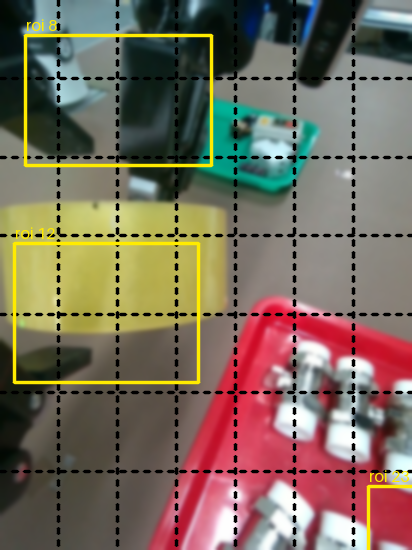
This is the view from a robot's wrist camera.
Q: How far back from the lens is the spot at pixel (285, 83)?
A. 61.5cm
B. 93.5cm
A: B. 93.5cm
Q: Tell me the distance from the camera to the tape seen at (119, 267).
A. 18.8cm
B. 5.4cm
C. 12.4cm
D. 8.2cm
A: C. 12.4cm
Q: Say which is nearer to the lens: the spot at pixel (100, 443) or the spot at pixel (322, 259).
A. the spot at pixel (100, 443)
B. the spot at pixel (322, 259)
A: A. the spot at pixel (100, 443)
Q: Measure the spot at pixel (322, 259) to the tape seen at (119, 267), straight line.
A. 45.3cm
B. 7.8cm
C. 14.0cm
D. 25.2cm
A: A. 45.3cm
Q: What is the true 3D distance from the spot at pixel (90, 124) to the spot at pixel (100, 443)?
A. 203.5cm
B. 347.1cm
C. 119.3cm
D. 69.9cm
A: D. 69.9cm
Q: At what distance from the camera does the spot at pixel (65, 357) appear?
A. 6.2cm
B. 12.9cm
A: B. 12.9cm
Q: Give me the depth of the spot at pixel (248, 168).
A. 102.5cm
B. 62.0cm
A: B. 62.0cm
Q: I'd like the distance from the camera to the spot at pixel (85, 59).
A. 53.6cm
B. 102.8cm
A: B. 102.8cm
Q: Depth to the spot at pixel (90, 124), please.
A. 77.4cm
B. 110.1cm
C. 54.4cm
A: A. 77.4cm
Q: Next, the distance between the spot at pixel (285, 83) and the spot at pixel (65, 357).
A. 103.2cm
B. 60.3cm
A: A. 103.2cm
